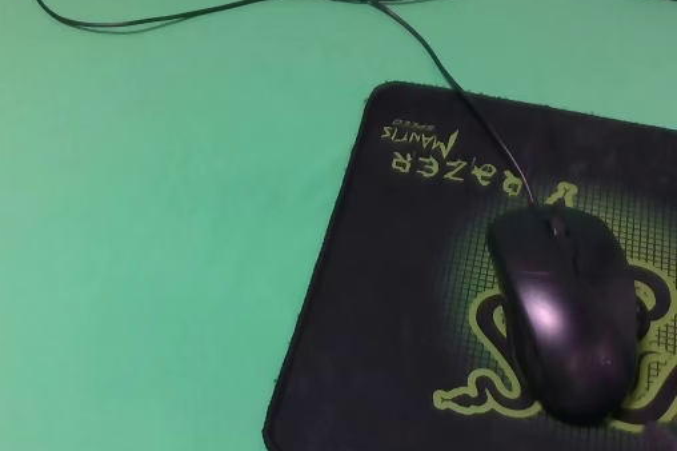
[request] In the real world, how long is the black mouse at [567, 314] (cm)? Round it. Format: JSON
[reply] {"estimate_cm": 11}
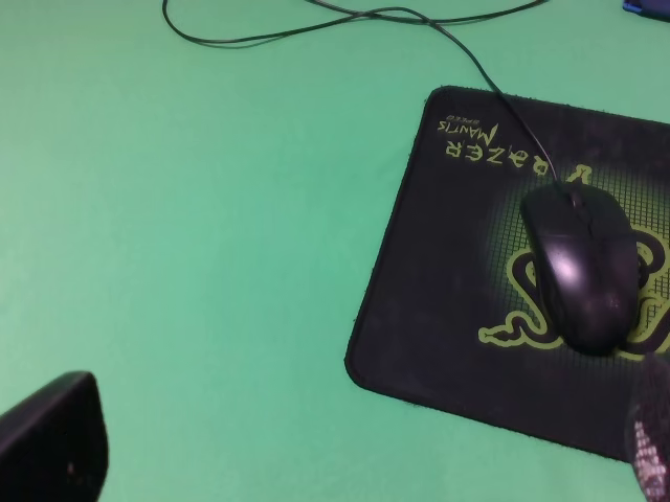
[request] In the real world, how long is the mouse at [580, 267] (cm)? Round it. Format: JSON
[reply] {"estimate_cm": 11}
